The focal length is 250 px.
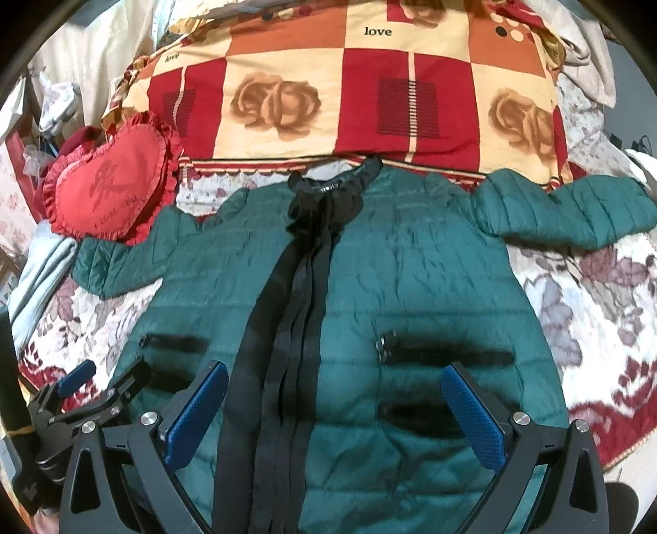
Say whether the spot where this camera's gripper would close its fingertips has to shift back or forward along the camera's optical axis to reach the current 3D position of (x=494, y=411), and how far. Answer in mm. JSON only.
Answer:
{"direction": "back", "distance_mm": 63}

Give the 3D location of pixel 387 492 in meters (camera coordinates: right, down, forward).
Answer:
(0.037, 0.133, 0.125)

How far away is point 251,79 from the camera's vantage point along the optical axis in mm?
384

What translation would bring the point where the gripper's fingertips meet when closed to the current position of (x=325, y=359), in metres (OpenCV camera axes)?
(-0.005, 0.015, 0.058)

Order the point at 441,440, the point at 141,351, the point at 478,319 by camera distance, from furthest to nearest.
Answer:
the point at 141,351
the point at 478,319
the point at 441,440

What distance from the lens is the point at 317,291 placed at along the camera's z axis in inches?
9.30

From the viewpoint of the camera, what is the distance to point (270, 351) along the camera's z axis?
0.204 metres

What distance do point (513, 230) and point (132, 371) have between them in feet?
1.295

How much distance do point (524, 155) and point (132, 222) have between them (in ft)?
2.881

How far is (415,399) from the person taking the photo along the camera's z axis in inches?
6.27

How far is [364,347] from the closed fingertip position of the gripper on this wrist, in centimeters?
6.7

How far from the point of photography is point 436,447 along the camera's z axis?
0.133m

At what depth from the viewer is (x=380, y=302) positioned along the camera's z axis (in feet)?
0.705

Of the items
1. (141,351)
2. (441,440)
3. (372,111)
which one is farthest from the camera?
(372,111)

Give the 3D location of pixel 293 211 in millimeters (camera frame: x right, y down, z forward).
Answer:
(-55, -118, 363)

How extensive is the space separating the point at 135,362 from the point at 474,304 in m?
0.281

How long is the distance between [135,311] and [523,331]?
50.0cm

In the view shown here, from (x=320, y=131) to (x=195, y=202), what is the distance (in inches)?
13.05

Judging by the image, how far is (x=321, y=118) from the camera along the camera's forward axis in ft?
1.341

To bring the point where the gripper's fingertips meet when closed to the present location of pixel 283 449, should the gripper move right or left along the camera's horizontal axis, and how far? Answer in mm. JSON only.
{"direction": "left", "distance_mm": 35}

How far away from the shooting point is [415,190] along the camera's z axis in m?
0.374

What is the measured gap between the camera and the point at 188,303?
26.2cm

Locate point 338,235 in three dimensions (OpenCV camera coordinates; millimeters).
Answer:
(9, -65, 292)

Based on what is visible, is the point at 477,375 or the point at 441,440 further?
the point at 477,375

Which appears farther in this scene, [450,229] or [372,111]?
[372,111]

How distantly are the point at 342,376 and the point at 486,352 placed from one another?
4.53 inches

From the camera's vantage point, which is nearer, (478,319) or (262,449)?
(262,449)
